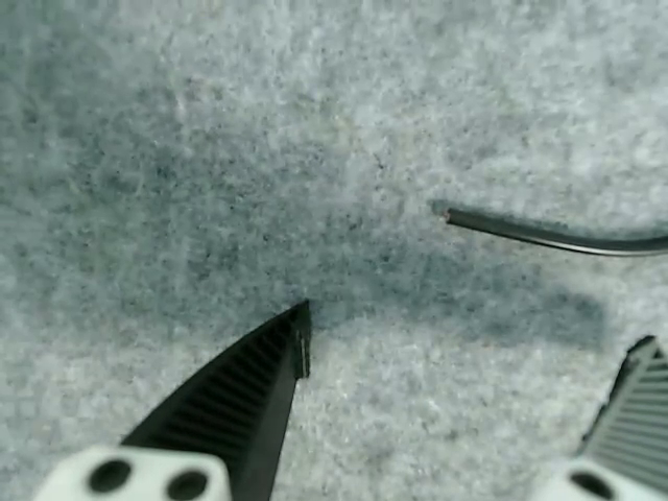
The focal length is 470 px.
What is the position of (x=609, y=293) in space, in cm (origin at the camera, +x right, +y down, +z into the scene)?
(6.5, 1.0, 11.2)

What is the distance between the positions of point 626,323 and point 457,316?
0.132 ft

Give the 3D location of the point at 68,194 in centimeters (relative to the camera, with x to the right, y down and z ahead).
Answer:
(-6.3, -1.4, 11.2)

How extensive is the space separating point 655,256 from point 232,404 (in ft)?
0.33

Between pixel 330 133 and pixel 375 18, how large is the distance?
25mm

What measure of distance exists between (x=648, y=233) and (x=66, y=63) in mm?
136

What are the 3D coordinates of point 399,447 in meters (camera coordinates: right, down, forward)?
(0.017, 0.052, 0.125)

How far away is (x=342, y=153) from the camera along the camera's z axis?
4.19 inches

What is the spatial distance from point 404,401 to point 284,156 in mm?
69

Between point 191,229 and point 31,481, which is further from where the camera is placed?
point 31,481

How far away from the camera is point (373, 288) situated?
0.11m

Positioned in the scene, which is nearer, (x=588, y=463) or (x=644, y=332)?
(x=588, y=463)

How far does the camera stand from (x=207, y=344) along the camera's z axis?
0.12 metres

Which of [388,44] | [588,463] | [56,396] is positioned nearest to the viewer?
[588,463]

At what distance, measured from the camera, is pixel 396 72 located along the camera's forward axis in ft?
0.33

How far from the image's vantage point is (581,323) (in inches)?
4.49

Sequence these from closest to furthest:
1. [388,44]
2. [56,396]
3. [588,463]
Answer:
[588,463] < [388,44] < [56,396]

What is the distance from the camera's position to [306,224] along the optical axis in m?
0.11

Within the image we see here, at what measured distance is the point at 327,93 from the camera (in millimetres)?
103

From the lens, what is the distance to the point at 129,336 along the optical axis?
0.395ft

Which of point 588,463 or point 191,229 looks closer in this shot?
point 588,463

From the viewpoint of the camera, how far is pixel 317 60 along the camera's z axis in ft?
0.33

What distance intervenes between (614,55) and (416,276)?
0.06 metres
